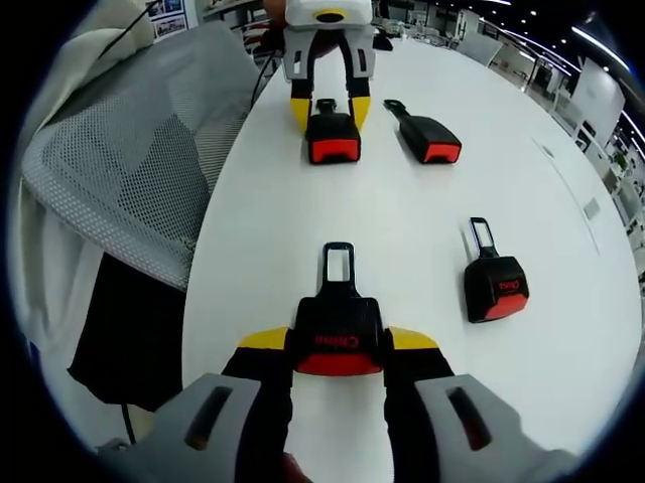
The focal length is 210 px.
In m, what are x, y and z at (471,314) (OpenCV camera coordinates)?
(0.105, 0.056, 0.127)

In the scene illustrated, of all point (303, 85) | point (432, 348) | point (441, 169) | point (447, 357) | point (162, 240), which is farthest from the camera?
point (441, 169)

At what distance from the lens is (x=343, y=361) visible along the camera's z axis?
0.098 metres

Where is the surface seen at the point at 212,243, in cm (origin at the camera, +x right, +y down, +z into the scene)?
(-10.3, 0.3, 16.7)

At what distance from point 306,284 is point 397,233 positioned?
84 mm

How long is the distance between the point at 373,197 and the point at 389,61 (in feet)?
1.950

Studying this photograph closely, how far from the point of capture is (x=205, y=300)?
142 millimetres

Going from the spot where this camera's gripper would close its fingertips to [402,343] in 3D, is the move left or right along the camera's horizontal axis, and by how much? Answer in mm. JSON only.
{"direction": "right", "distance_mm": 31}

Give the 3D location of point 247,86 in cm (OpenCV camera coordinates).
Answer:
(-16.4, -30.8, 32.2)

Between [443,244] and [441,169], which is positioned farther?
[441,169]

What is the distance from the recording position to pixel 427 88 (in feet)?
1.166

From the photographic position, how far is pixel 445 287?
0.147 m

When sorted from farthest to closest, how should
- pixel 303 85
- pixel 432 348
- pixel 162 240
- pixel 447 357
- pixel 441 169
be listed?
pixel 441 169 → pixel 303 85 → pixel 162 240 → pixel 447 357 → pixel 432 348

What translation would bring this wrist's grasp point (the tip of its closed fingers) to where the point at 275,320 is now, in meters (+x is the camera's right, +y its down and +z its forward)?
(-0.041, -0.006, 0.012)

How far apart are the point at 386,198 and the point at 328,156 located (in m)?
0.069

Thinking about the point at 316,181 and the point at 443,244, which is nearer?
the point at 443,244

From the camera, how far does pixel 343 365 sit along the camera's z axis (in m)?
0.097

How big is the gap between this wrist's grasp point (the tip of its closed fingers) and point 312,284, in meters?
0.042

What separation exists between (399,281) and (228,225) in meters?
0.151

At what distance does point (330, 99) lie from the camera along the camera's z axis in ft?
0.886

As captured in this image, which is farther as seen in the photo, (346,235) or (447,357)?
(346,235)

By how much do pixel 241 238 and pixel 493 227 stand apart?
0.804 ft

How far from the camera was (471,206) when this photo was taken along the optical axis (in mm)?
188

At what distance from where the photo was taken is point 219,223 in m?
0.177

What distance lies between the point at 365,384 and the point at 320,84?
0.463 m

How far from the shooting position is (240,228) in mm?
174

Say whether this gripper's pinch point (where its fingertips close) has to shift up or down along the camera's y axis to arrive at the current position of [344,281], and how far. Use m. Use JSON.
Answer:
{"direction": "up", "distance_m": 0.034}
